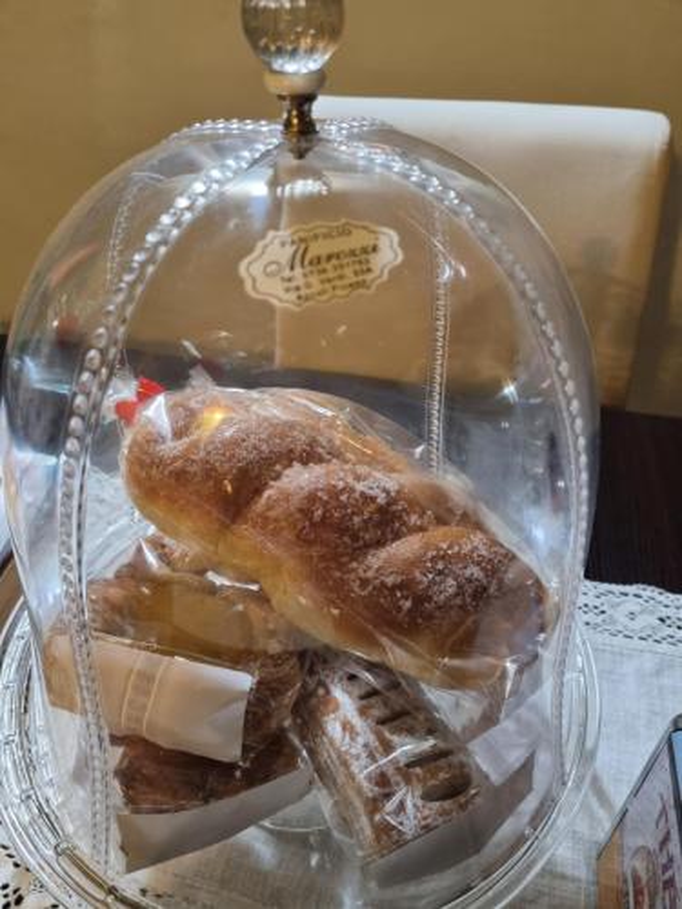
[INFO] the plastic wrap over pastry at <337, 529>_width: 3 inches
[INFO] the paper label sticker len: 2 inches
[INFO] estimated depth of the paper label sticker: 19 inches
